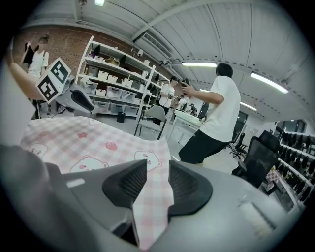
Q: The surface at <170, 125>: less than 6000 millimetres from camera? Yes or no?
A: Yes
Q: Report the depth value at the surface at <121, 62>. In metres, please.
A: In camera coordinates, the surface at <121, 62> has a depth of 1.490 metres.
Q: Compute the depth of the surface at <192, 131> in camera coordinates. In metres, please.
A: The distance from the camera to the surface at <192, 131> is 1.396 metres.
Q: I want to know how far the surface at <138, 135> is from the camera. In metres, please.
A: Measured from the camera, the surface at <138, 135> is 1.799 metres away.
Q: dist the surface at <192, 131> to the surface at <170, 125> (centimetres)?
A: The surface at <192, 131> and the surface at <170, 125> sit about 203.2 centimetres from each other.
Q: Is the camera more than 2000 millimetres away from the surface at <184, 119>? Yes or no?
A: No
